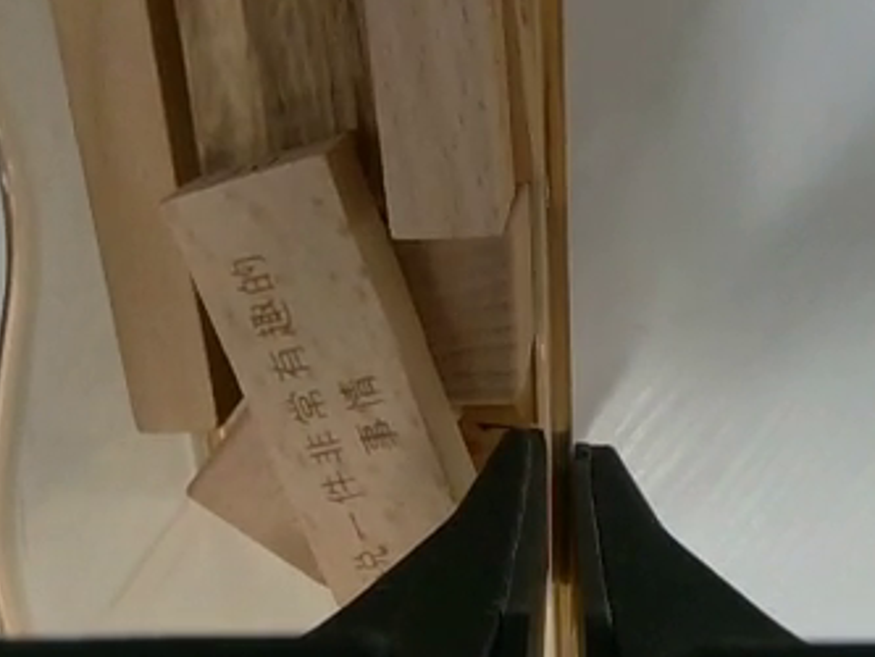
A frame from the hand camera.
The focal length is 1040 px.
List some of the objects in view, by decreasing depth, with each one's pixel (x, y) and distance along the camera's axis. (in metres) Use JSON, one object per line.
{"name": "wooden block", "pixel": [237, 484], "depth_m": 0.161}
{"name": "wooden block", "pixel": [474, 298], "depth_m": 0.144}
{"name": "wooden block", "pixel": [292, 261], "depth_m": 0.132}

